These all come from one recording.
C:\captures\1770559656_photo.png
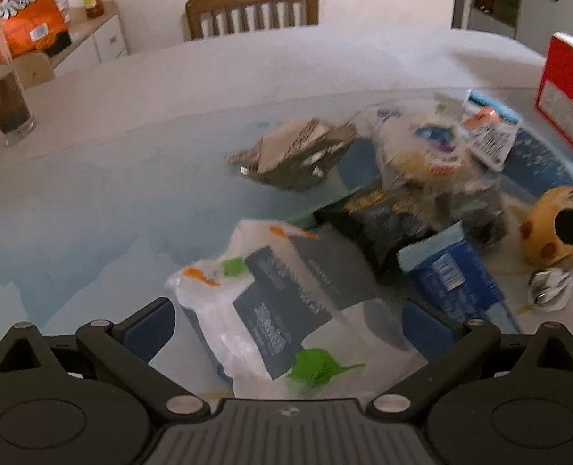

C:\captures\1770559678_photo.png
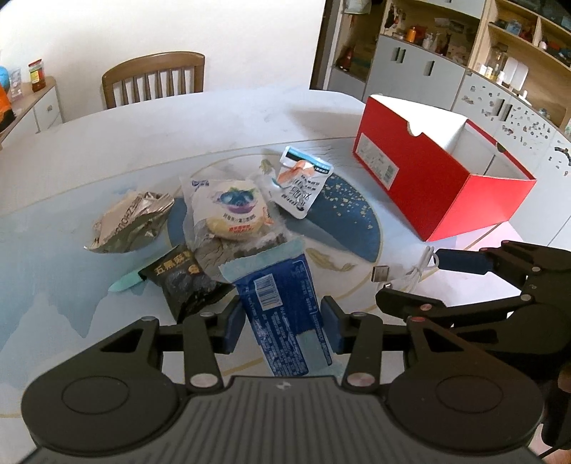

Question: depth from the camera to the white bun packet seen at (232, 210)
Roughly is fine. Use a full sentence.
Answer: In this image, the depth of the white bun packet seen at (232, 210) is roughly 240 mm.

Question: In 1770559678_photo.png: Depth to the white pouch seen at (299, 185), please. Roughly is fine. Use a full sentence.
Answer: Looking through the camera, the white pouch seen at (299, 185) is about 321 mm away.

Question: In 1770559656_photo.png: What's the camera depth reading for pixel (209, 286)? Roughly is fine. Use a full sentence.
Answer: Pixel (209, 286) is at a depth of 162 mm.

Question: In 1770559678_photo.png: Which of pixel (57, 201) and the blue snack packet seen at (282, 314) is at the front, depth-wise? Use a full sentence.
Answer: Between pixel (57, 201) and the blue snack packet seen at (282, 314), the lens is nearest to the blue snack packet seen at (282, 314).

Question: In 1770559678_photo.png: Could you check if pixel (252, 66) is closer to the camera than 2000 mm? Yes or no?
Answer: yes

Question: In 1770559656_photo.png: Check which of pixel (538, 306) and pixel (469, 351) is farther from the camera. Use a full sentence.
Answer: Comparing pixel (469, 351) and pixel (538, 306), the more distant object is pixel (538, 306).

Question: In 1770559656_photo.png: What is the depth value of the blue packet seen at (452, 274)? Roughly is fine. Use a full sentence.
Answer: Looking through the camera, the blue packet seen at (452, 274) is about 181 mm away.

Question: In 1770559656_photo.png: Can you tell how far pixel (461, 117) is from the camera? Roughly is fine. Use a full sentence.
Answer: The scene depth at pixel (461, 117) is 339 mm.

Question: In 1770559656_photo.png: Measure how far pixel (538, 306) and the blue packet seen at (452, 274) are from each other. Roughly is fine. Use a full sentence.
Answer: The real-world distance between pixel (538, 306) and the blue packet seen at (452, 274) is approximately 76 mm.

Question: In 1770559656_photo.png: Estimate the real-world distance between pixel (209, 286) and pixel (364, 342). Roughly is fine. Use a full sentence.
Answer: Taking depth into account, pixel (209, 286) and pixel (364, 342) are 75 mm apart.

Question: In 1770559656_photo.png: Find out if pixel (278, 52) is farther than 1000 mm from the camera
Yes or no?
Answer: no

